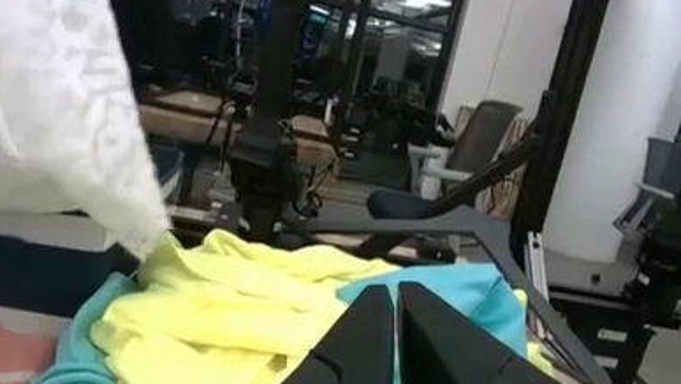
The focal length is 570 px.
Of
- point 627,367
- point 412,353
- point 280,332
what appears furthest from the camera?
point 627,367

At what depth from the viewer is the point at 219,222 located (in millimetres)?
794

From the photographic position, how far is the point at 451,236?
78.2 centimetres

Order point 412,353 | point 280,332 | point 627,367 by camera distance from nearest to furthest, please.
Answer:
point 412,353
point 280,332
point 627,367

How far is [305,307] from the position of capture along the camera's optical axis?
0.402m

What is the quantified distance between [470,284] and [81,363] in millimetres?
285

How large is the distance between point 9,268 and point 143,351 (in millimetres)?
127

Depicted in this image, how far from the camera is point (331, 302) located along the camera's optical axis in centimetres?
41.5

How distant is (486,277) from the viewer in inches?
18.20

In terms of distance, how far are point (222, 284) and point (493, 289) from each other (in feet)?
0.713

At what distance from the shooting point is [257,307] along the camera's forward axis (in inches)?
15.66

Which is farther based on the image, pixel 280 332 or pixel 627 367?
pixel 627 367

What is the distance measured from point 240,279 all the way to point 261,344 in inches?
3.30

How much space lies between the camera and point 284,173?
2.468 feet

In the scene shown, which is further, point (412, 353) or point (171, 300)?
point (171, 300)

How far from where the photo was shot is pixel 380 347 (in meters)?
0.076

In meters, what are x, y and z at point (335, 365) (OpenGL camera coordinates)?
(-0.001, -0.022, -0.071)

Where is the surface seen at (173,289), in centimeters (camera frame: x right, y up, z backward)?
(-12.2, -7.2, -41.6)

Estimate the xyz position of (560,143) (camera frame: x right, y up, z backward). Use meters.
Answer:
(0.295, 0.064, -0.760)

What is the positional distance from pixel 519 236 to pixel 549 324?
0.196m

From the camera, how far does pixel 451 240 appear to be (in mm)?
788
